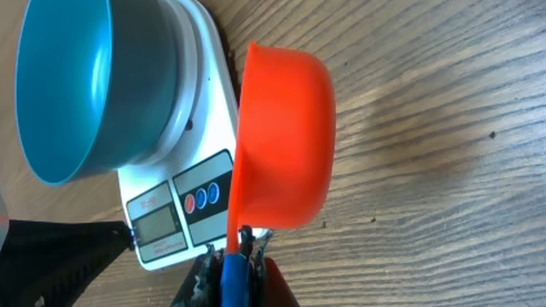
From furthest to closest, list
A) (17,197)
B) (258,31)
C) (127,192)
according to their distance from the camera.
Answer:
(17,197) > (127,192) > (258,31)

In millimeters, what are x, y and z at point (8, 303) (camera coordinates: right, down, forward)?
(-125, 71, 196)

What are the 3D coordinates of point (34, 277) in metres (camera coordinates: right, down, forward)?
(-0.120, 0.063, 0.208)

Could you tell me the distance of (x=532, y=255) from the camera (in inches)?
7.63

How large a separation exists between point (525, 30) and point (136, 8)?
0.213 metres

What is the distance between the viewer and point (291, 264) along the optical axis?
11.05 inches

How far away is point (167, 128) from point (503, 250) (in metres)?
0.218

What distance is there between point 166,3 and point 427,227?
0.760 ft

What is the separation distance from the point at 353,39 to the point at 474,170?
0.328 feet

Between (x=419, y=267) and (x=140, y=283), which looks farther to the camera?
(x=140, y=283)

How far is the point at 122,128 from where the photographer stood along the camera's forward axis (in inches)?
10.19

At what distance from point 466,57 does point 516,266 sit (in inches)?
3.92

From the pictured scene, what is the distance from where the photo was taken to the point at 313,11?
0.270 m

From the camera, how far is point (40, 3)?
0.322 metres

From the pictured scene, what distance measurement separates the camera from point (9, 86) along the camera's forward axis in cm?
67.1

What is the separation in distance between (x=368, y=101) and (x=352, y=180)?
4.7 cm

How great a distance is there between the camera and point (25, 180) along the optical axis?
1.985 ft

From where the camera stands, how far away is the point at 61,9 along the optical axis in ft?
1.087

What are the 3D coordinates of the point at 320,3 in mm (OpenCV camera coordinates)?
(31, -97, 266)

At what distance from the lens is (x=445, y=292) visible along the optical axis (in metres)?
0.218

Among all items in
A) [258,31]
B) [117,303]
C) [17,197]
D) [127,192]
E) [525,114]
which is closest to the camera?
[525,114]

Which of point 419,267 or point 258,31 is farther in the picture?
point 258,31

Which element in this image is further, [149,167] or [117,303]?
[117,303]
